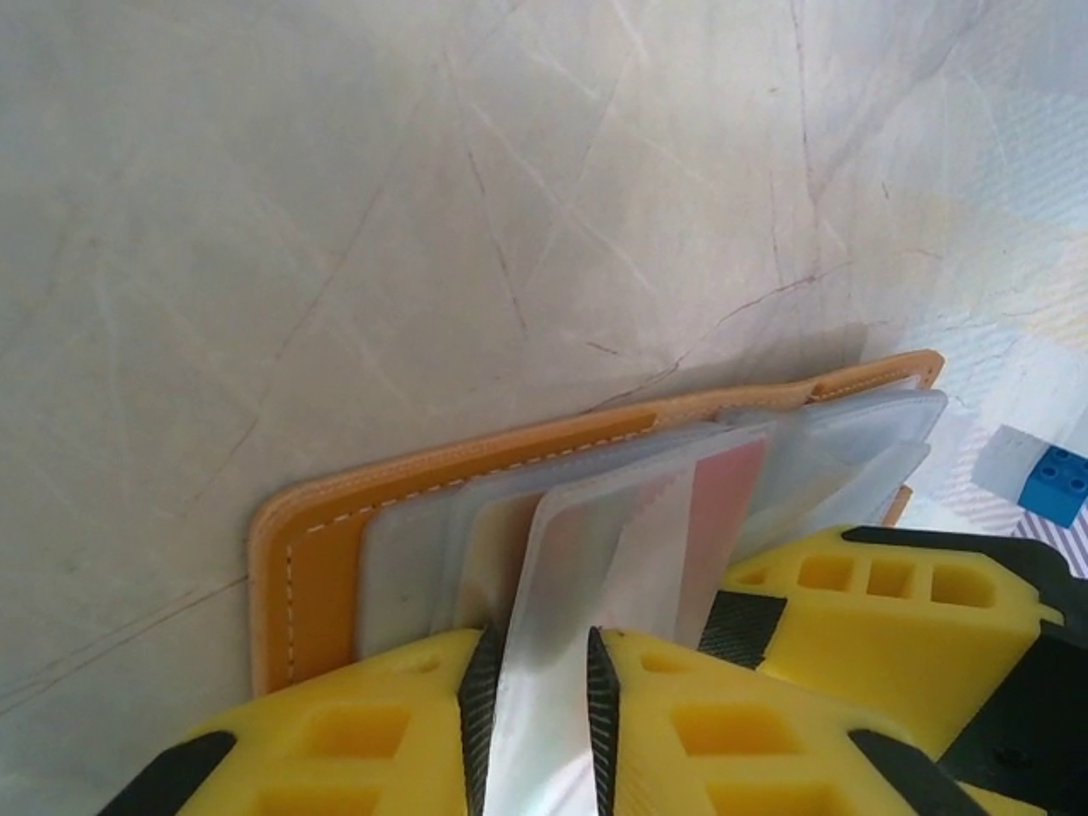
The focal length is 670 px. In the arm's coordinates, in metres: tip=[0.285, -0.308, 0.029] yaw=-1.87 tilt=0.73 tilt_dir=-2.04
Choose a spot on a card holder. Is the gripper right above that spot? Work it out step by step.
Card holder: pixel (308, 534)
Where the gripper would land: (531, 654)
Error right in the picture ~ -0.023 m
Error up in the picture ~ 0.032 m
Picture right, in the arm's axes = (cos(yaw), sin(yaw)) = (cos(-1.87), sin(-1.87)) = (-0.295, -0.956)
Picture up, in the arm's axes = (-sin(yaw), cos(yaw)) = (0.956, -0.295)
Move = error right * picture right + error up * picture up = -0.023 * (-0.295, -0.956) + 0.032 * (0.956, -0.295) = (0.037, 0.013) m
Goal = tip + move = (0.285, -0.308) + (0.037, 0.013) = (0.322, -0.295) m
Length of the move = sqrt(0.037**2 + 0.013**2) = 0.039 m
Lined up (within 0.02 m)? 0.039 >= 0.02, so no
